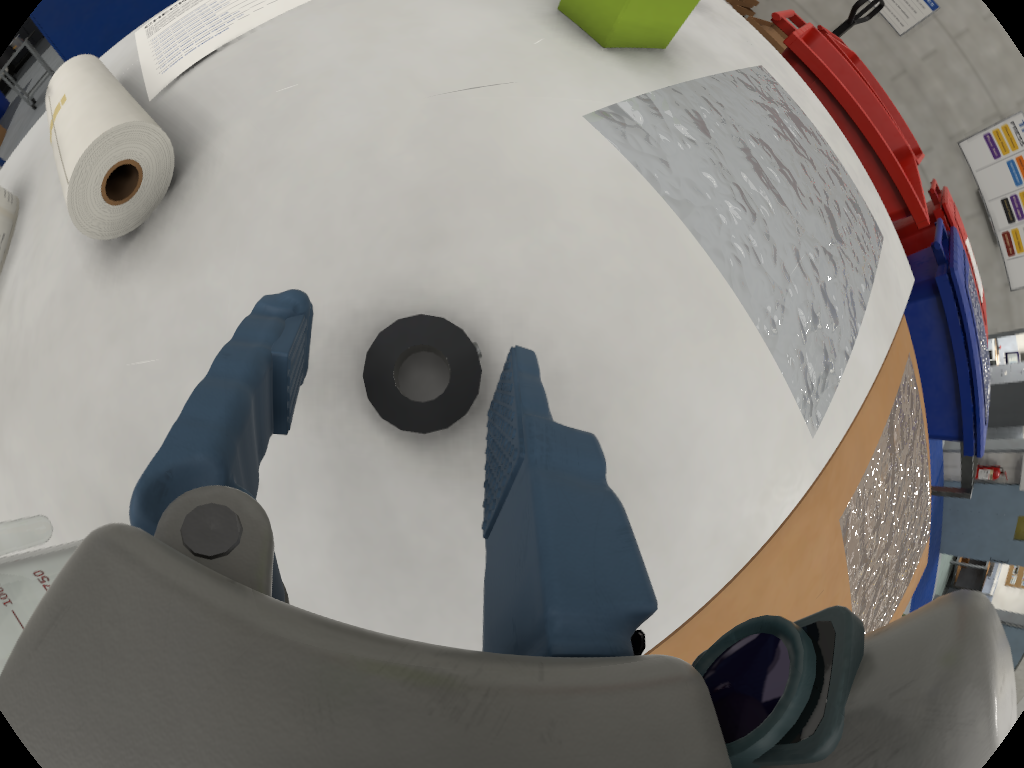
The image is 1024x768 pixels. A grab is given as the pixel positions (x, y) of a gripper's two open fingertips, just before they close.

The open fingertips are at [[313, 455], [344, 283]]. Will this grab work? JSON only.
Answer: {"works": false, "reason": "misses"}

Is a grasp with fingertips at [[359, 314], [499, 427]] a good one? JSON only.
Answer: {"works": true}

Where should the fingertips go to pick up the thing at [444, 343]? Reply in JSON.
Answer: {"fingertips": [[353, 411], [492, 342]]}

